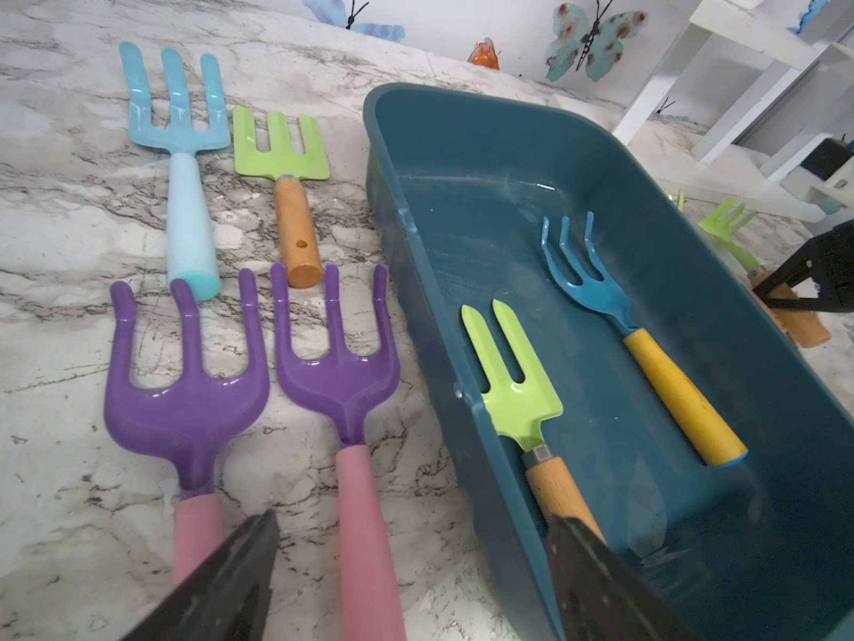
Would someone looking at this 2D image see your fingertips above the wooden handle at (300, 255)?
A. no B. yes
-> A. no
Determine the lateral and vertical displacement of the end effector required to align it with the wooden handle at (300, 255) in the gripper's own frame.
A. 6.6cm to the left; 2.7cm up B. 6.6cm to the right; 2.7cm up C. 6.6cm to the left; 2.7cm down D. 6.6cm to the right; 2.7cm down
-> A. 6.6cm to the left; 2.7cm up
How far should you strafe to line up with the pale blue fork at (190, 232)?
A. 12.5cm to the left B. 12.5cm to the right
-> A. 12.5cm to the left
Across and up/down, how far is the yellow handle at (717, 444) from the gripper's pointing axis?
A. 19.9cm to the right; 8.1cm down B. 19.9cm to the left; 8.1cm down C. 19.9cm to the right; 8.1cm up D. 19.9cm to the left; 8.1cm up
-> A. 19.9cm to the right; 8.1cm down
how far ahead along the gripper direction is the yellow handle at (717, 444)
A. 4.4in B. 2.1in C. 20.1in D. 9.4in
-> A. 4.4in
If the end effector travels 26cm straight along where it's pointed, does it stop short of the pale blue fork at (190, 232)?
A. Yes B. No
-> B. No
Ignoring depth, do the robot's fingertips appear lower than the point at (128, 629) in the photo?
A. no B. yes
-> A. no
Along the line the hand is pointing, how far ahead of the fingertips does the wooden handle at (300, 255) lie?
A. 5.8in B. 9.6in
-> A. 5.8in
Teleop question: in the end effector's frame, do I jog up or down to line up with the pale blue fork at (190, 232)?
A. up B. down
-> A. up
